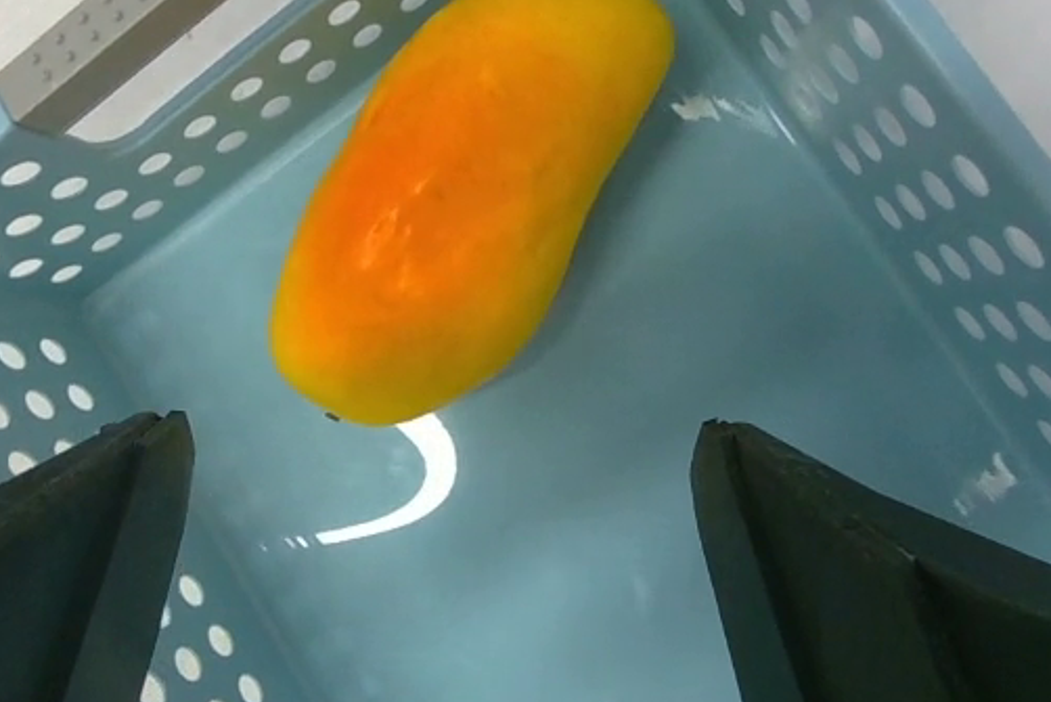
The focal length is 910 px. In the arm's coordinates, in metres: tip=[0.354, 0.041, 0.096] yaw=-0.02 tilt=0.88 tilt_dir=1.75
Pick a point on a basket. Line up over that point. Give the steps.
Basket: pixel (442, 659)
Spot straight below the gripper: (526, 385)
Offset right in the image ≈ -0.023 m
Offset up in the image ≈ -0.074 m
Image right, in the arm's axes = (cos(yaw), sin(yaw)) = (cos(-0.02), sin(-0.02)) = (1.000, -0.020)
Image up, in the arm's axes = (-sin(yaw), cos(yaw)) = (0.020, 1.000)
Move = offset right × image right + offset up × image up = -0.023 × (1.000, -0.020) + (-0.074) × (0.020, 1.000) = (-0.024, -0.074) m
New position = tip + move = (0.354, 0.041) + (-0.024, -0.074) = (0.330, -0.033) m
Distance to move = √((-0.024)² + (-0.074)²) = 0.078 m
Lined up to begin with (within 0.02 m)? 0.078 ≥ 0.02, so no
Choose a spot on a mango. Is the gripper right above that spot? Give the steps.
Mango: pixel (518, 86)
Spot straight below the gripper: (526, 385)
Offset right in the image ≈ 0.006 m
Offset up in the image ≈ 0.065 m
Image right, in the arm's axes = (cos(yaw), sin(yaw)) = (cos(-0.02), sin(-0.02)) = (1.000, -0.020)
Image up, in the arm's axes = (-sin(yaw), cos(yaw)) = (0.020, 1.000)
Move = offset right × image right + offset up × image up = 0.006 × (1.000, -0.020) + 0.065 × (0.020, 1.000) = (0.007, 0.065) m
New position = tip + move = (0.354, 0.041) + (0.007, 0.065) = (0.361, 0.106) m
Distance to move = √(0.007² + 0.065²) = 0.065 m
Lined up (within 0.02 m)? 0.065 ≥ 0.02, so no
